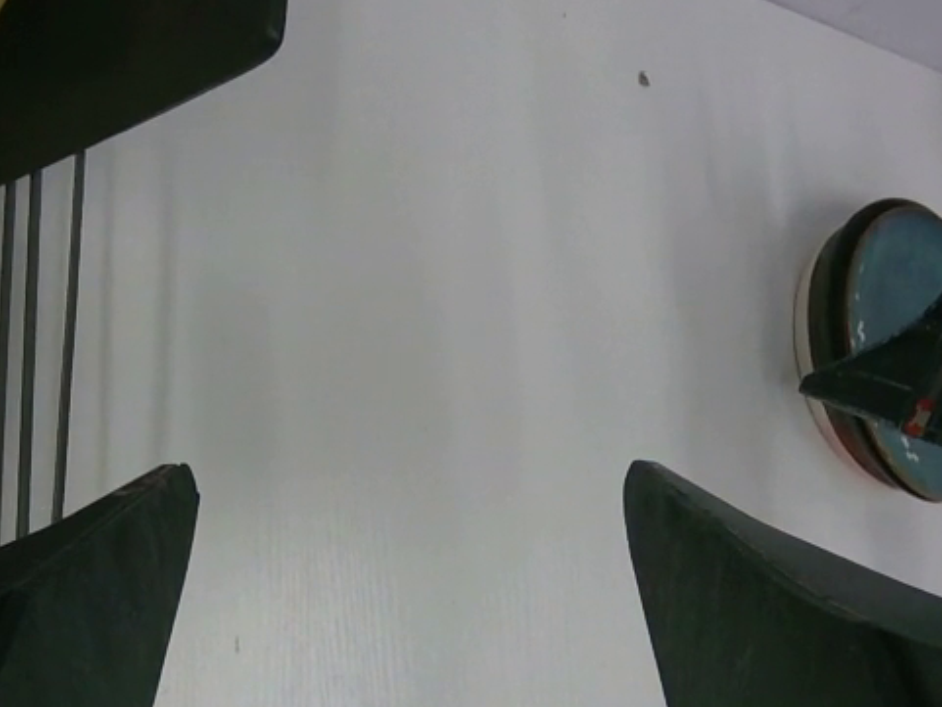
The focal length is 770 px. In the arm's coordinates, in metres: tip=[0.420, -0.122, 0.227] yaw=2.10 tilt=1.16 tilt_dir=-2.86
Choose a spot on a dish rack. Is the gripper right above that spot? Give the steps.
Dish rack: pixel (24, 228)
Where the gripper would land: (176, 523)
Offset right in the picture ≈ -0.072 m
Offset up in the picture ≈ 0.117 m
Picture right, in the arm's axes = (cos(yaw), sin(yaw)) = (cos(2.10), sin(2.10)) = (-0.505, 0.863)
Picture up, in the arm's axes = (-sin(yaw), cos(yaw)) = (-0.863, -0.505)
Move = offset right · picture right + offset up · picture up = -0.072 · (-0.505, 0.863) + 0.117 · (-0.863, -0.505) = (-0.065, -0.121) m
Goal = tip + move = (0.420, -0.122) + (-0.065, -0.121) = (0.355, -0.243) m
Length of the move = √((-0.065)² + (-0.121)²) = 0.137 m
Lined up (within 0.02 m)? 0.137 ≥ 0.02, so no
